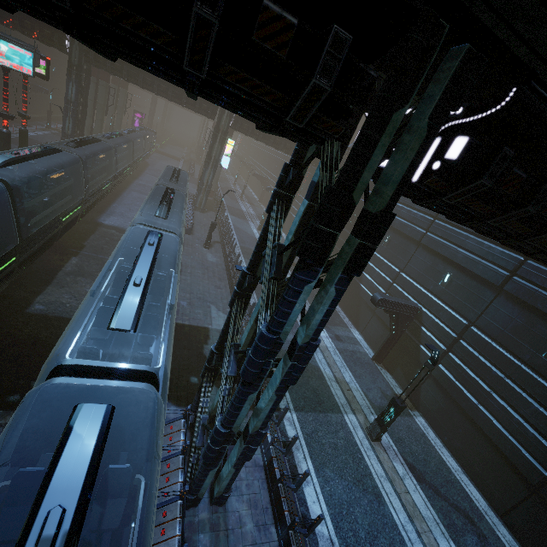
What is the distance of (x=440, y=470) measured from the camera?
13016 millimetres

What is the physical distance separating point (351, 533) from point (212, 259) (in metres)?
19.0

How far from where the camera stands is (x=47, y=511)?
3211 millimetres

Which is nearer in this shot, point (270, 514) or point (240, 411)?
point (240, 411)

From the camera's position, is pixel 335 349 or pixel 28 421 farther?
pixel 335 349

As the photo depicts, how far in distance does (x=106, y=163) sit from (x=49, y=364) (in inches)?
742

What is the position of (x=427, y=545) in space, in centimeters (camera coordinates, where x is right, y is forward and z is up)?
(550, 976, -971)

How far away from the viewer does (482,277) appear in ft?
48.2

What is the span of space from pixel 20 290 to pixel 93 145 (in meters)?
16.4

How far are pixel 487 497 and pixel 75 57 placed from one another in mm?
43121

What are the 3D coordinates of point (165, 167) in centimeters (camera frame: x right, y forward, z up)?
(-2146, 5428, 2112)

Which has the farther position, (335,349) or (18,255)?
(335,349)

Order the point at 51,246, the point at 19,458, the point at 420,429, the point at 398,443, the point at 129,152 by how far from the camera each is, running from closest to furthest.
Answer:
1. the point at 19,458
2. the point at 398,443
3. the point at 420,429
4. the point at 51,246
5. the point at 129,152

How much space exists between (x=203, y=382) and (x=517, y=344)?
46.8 feet

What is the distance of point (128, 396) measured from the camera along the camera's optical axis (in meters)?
5.50

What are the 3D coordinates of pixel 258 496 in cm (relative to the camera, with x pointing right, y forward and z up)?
(-49, 904, -736)

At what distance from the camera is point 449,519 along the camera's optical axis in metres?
11.0

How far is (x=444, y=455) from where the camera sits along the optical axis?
13.9 m

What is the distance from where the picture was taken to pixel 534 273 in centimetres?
1269

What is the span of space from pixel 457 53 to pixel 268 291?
4.94m

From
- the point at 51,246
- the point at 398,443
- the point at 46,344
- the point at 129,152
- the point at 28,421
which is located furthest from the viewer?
the point at 129,152

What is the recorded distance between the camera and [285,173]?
655 centimetres

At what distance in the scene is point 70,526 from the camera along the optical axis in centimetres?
319
